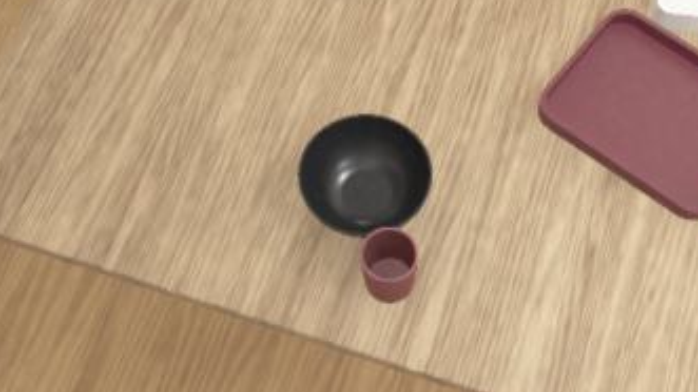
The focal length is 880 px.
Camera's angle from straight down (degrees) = 24
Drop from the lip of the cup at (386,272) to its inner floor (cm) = 8
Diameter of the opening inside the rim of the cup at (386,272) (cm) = 6
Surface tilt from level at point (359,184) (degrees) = 0
